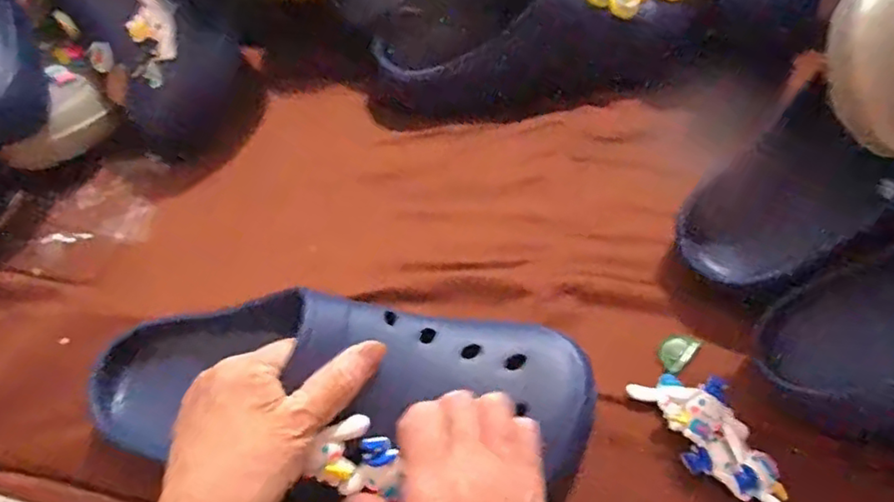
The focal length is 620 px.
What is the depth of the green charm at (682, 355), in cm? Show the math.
Edge pixels: (691, 336), (663, 373)
Physical size ≈ 3.0 cm
Apparent size = √((691 − 663)² + (373 − 336)²) = 46 px
Depth = focal length × physical size / apparent size = 620 × 3.0 / 46 = 40.4 cm
